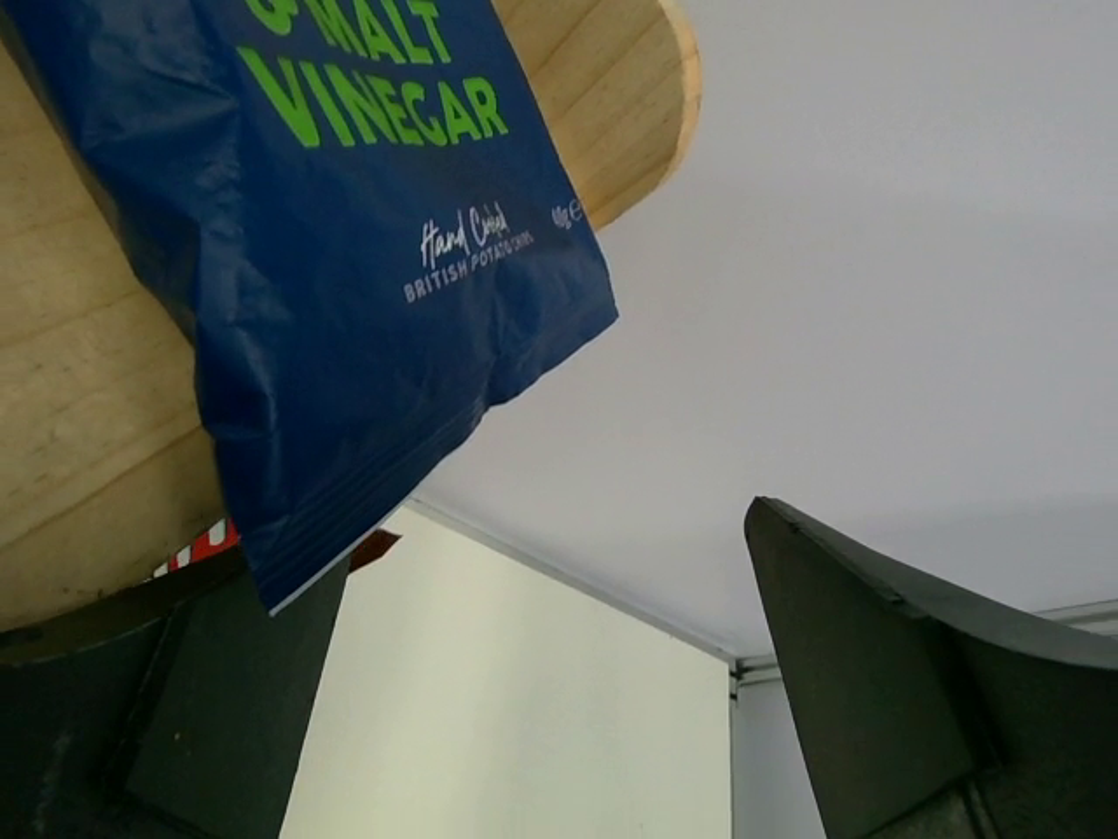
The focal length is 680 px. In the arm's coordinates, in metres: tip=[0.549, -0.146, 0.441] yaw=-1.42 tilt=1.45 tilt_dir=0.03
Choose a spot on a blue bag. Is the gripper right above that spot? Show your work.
Blue bag: at (332, 182)
Where the gripper would land: (66, 708)
Gap right in the image ~ -0.073 m (as if seen from straight overhead; perspective puts the point's pixel right of the landing spot)
Gap up in the image ~ 0.021 m
Image right, in the arm's axes = (cos(yaw), sin(yaw)) = (cos(-1.42), sin(-1.42)) = (0.150, -0.989)
Image up, in the arm's axes = (-sin(yaw), cos(yaw)) = (0.989, 0.150)
Move = gap right * image right + gap up * image up = -0.073 * (0.150, -0.989) + 0.021 * (0.989, 0.150) = (0.010, 0.075) m
New position = tip + move = (0.549, -0.146) + (0.010, 0.075) = (0.559, -0.071) m
Distance to move = sqrt(0.010**2 + 0.075**2) = 0.076 m
Lined up (within 0.02 m)? 0.076 >= 0.02, so no
